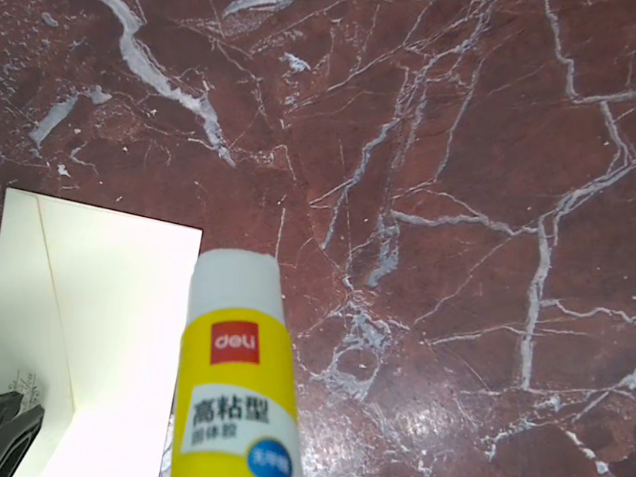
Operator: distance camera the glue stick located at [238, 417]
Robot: Estimated at 3.7in.
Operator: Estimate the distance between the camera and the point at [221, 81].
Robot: Looks like 10.7in.
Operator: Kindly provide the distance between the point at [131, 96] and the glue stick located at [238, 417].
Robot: Straight line: 8.7in.
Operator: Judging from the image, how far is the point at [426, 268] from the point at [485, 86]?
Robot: Roughly 3.6in.
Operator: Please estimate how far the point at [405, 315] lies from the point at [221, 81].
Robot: Estimated: 6.0in.
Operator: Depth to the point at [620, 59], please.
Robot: Somewhere near 11.4in.
